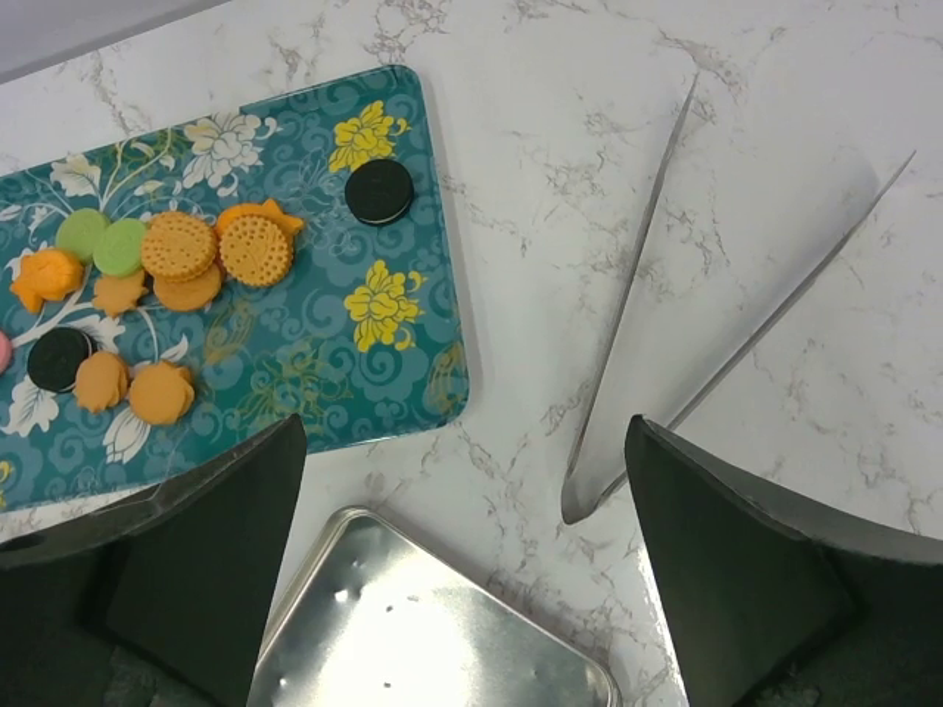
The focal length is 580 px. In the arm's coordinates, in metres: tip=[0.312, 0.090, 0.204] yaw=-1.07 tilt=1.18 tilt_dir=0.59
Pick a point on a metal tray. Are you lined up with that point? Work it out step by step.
Metal tray: pixel (377, 626)
Going straight down, the gripper lands at: (534, 488)
Gap right in the picture ~ -0.091 m
Gap up in the picture ~ -0.075 m
Picture right, in the arm's axes = (cos(yaw), sin(yaw)) = (cos(-1.07), sin(-1.07)) = (0.480, -0.877)
Picture up, in the arm's axes = (-sin(yaw), cos(yaw)) = (0.877, 0.480)
Move = gap right * picture right + gap up * picture up = -0.091 * (0.480, -0.877) + (-0.075) * (0.877, 0.480) = (-0.109, 0.044) m
Goal = tip + move = (0.312, 0.090) + (-0.109, 0.044) = (0.203, 0.134) m
Distance to move = sqrt((-0.109)**2 + 0.044**2) = 0.118 m
Lined up (within 0.02 m)? 0.118 >= 0.02, so no
